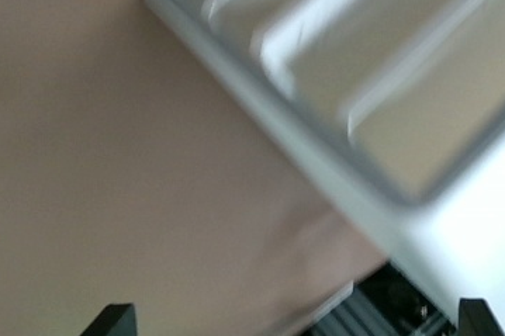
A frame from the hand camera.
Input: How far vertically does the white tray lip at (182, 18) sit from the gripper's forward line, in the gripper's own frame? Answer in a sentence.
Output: In the end effector frame, the vertical misalignment between the approach axis and the white tray lip at (182, 18) is 10.2 cm up.
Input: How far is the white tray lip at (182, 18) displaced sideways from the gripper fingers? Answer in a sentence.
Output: Lining my fingers up with the white tray lip at (182, 18) takes a sideways move of 9.0 cm left.
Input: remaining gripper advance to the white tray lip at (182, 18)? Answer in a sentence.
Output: For the fingertips to be even with the white tray lip at (182, 18), the arm must advance 20.0 cm.
